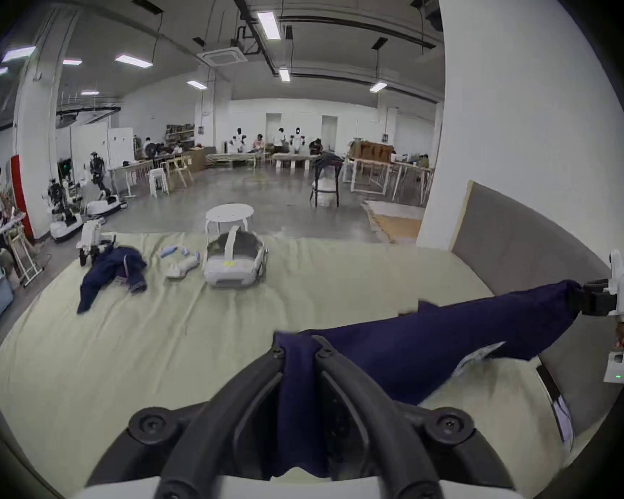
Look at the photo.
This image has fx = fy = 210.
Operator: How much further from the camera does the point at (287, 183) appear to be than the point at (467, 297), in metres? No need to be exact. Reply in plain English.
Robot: About 3.7 meters further away.
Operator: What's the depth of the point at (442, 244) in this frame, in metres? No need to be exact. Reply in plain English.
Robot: 1.1 meters.
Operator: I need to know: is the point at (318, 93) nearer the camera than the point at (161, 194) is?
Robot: nope
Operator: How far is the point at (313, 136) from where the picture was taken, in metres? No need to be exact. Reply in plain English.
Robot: 6.0 meters.
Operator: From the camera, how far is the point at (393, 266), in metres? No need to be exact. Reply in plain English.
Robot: 0.7 meters, roughly.
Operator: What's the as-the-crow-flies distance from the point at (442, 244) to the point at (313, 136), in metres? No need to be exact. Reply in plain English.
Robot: My estimate is 6.1 meters.
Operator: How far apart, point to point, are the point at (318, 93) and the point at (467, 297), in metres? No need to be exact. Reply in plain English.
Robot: It comes to 7.3 meters.
